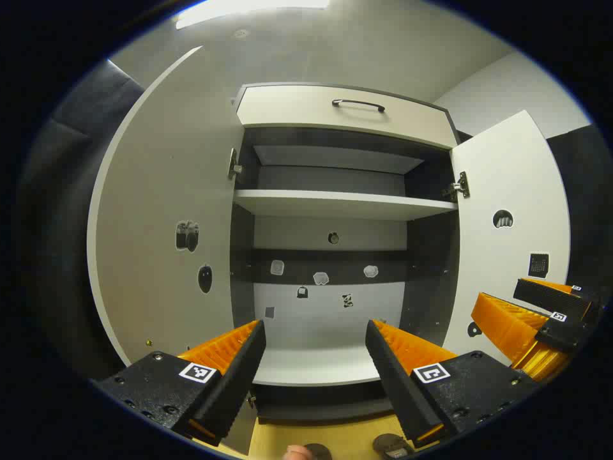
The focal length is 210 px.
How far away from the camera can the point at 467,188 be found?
0.303 meters

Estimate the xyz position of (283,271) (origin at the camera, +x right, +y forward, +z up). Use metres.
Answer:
(-0.069, 0.583, -0.136)

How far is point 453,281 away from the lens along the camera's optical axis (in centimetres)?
34.8

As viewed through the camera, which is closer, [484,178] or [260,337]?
[260,337]

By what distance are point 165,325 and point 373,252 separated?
22.34 inches

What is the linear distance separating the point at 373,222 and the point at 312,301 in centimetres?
32.9

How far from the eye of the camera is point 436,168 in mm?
421

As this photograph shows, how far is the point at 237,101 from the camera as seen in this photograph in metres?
0.343

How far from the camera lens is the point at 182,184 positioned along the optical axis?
17.5 centimetres

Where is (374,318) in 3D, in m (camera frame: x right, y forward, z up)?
(0.217, 0.576, -0.324)

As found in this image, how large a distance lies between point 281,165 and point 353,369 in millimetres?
673

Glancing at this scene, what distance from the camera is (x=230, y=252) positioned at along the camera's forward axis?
0.368m

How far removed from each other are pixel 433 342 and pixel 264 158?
2.422 feet

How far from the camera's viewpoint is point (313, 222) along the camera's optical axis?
59.8cm

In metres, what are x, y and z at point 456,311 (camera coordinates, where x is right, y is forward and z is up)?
(0.316, 0.313, -0.195)

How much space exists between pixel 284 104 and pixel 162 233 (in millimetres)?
363

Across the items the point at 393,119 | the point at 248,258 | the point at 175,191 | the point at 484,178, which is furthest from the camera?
the point at 248,258

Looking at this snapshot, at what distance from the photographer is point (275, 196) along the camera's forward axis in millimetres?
351

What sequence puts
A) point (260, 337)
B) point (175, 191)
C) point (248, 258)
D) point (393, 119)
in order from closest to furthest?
point (260, 337) < point (175, 191) < point (393, 119) < point (248, 258)

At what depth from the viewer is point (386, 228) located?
23.59 inches

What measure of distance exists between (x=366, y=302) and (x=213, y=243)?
50.7cm

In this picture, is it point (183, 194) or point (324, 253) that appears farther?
point (324, 253)
